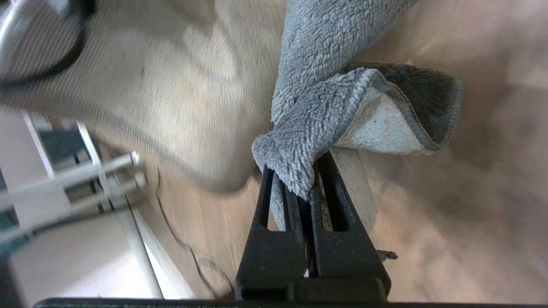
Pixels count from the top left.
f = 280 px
> How far does the camera sit from the surface at (x=215, y=48)?
Approximately 9.5 inches.
> Is the distance from the camera to the surface at (x=126, y=114) smaller than the distance from the camera to the surface at (x=341, y=96)?
No.
> Compare the depth of the surface at (x=199, y=42) and the surface at (x=282, y=141); which is closer to the camera?
The surface at (x=282, y=141).
